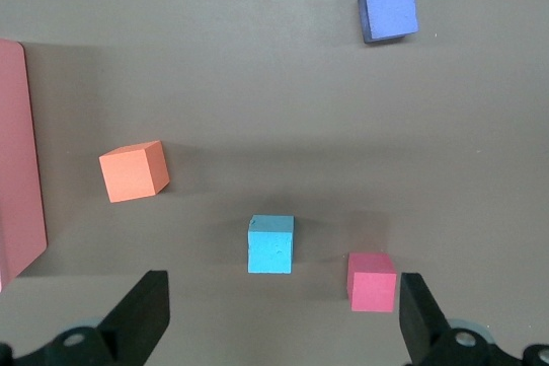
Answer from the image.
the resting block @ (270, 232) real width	57 mm
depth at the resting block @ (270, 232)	511 mm
